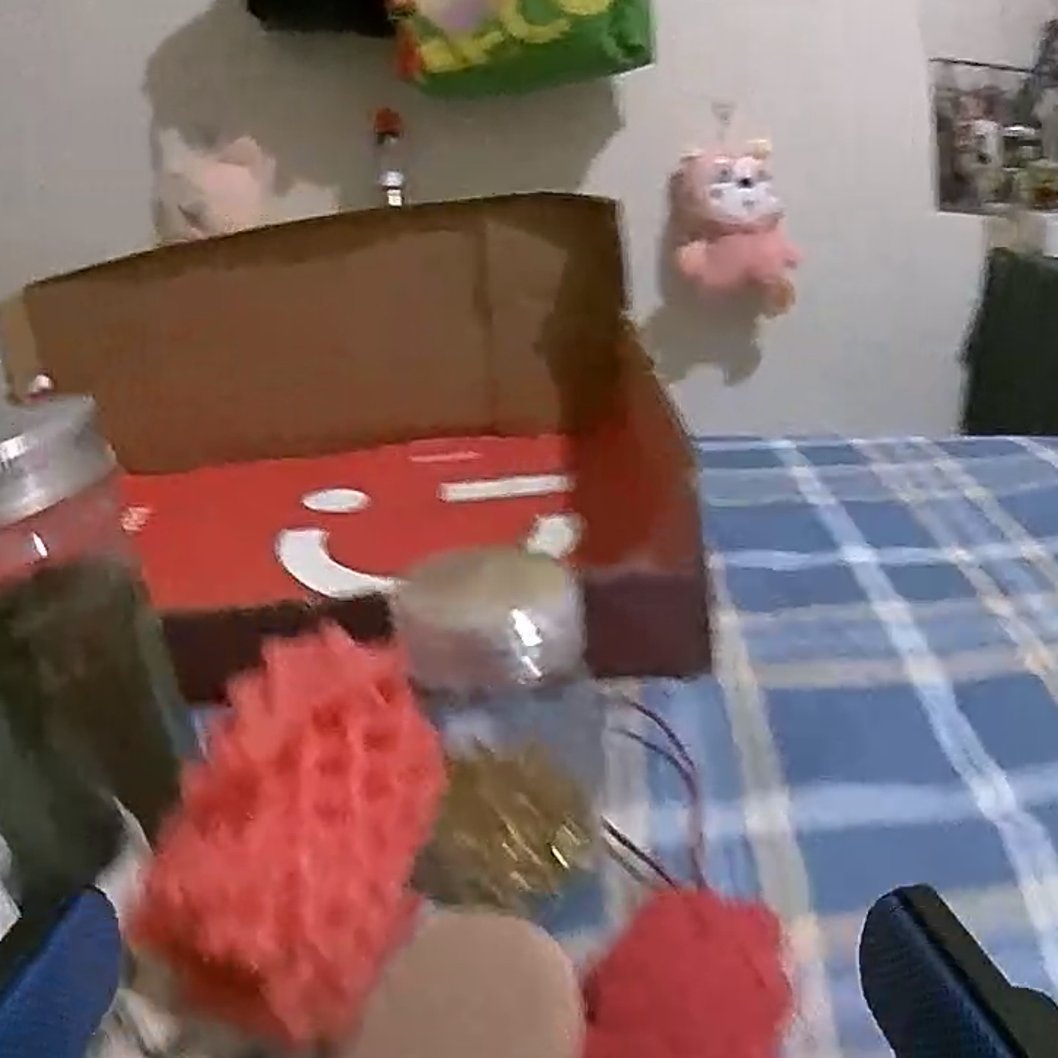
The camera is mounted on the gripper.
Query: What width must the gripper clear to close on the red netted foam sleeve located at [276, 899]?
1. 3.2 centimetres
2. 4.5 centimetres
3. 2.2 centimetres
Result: 2
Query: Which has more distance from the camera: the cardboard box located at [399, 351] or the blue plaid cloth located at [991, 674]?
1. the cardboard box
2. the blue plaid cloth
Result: 1
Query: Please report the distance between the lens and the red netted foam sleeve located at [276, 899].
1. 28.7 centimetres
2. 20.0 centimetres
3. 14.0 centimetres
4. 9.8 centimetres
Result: 3
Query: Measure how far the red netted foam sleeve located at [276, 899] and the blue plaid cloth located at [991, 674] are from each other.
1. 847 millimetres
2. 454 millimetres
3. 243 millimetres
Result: 3
